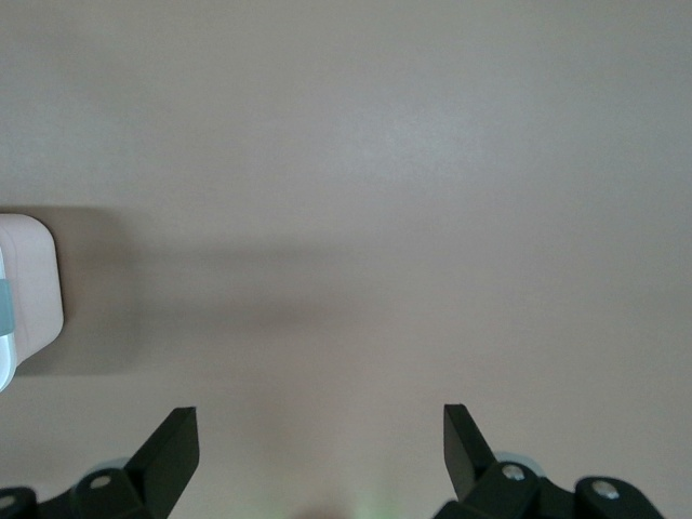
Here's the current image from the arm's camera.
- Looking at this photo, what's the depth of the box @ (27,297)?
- Roughly 52.4 centimetres from the viewpoint.
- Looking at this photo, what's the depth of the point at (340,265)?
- Roughly 61.5 centimetres from the viewpoint.
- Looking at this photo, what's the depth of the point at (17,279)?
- Roughly 50.5 centimetres from the viewpoint.
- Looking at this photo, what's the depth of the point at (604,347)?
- Roughly 64.0 centimetres from the viewpoint.
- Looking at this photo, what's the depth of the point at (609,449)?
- Roughly 67.1 centimetres from the viewpoint.
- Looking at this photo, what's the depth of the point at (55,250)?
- Roughly 60.7 centimetres from the viewpoint.
